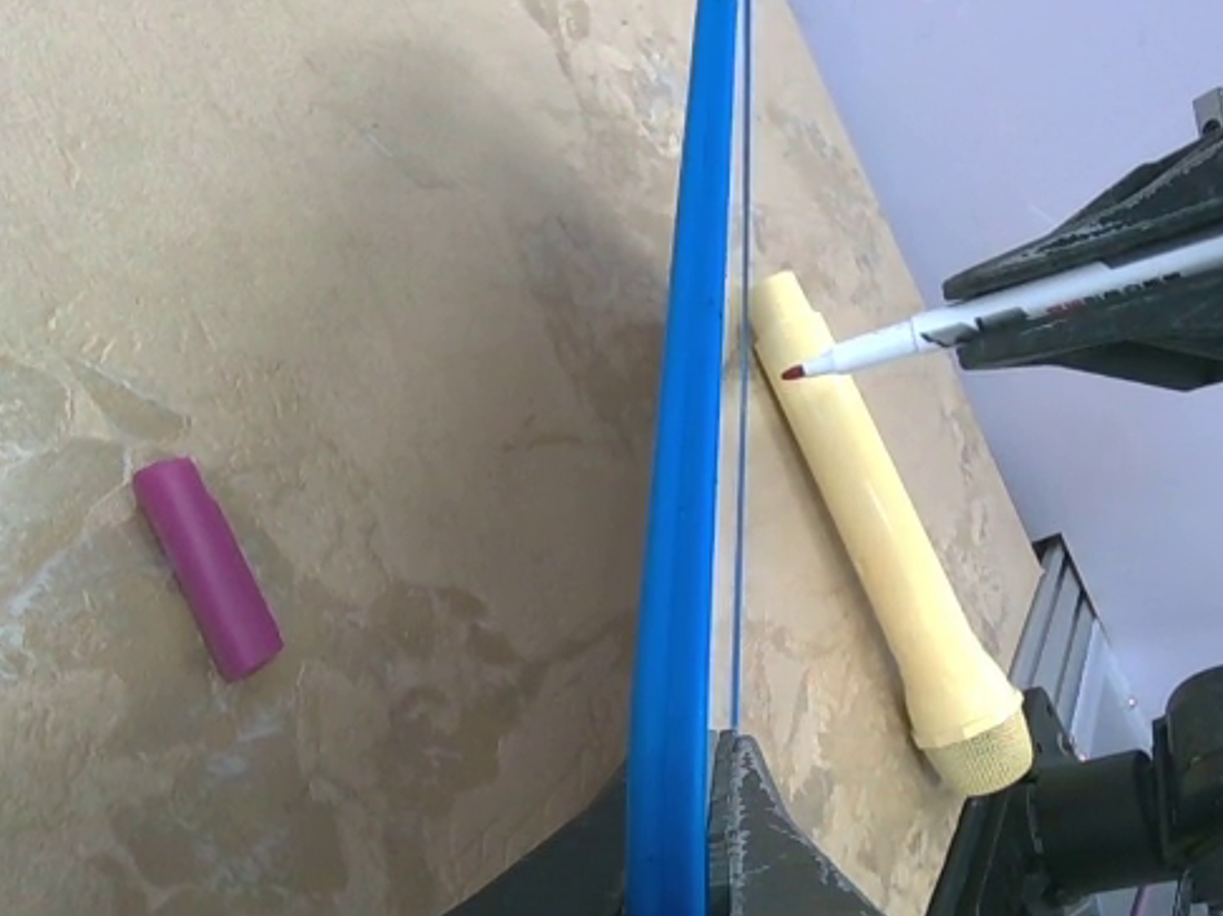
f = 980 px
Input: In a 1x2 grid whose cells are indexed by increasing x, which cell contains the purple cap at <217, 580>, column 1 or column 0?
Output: column 0
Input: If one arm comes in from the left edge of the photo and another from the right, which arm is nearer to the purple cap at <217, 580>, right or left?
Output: left
